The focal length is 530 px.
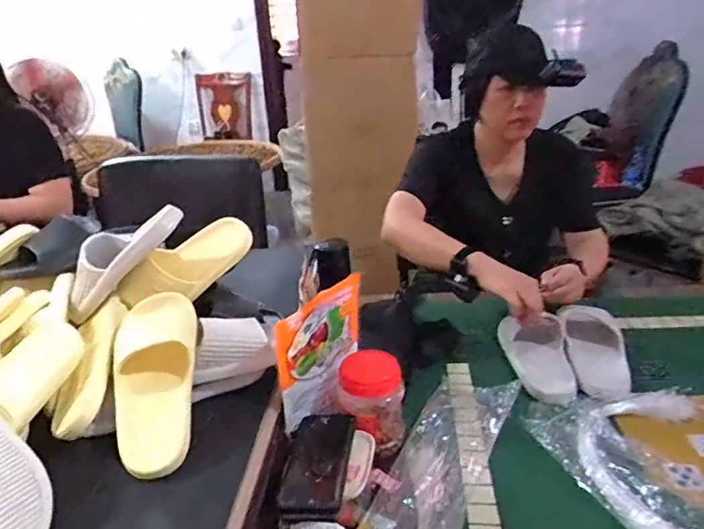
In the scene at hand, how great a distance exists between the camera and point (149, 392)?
2.219ft

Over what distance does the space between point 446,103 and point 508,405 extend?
2.012m

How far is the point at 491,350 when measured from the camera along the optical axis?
1.034 meters

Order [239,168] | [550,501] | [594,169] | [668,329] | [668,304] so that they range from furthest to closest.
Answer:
[594,169] → [239,168] → [668,304] → [668,329] → [550,501]

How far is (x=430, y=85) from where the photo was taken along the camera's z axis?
2.440 meters

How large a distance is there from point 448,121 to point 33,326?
2.328m

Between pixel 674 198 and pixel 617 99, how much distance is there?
0.747 metres

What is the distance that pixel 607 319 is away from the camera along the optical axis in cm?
103.1

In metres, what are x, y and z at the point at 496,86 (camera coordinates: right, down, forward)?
(0.310, -0.381, 1.145)

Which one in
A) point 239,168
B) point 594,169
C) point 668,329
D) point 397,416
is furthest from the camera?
point 594,169

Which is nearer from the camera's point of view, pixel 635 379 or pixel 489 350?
pixel 635 379

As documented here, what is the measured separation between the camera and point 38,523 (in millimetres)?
535

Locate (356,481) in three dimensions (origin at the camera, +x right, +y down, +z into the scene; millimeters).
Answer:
(5, 266, 656)

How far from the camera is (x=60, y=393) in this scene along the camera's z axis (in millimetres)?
698

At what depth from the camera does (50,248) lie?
0.871 m

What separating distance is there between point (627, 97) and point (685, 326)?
5.597 ft

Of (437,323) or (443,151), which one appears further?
(443,151)

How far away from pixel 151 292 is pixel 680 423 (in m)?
0.806

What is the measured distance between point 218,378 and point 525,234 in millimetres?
914

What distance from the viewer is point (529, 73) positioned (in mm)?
1069

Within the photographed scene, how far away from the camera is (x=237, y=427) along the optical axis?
70.8 centimetres

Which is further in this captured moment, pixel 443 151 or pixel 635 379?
pixel 443 151

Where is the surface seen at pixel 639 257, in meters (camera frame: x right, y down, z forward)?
(1.002, -0.025, 1.859)
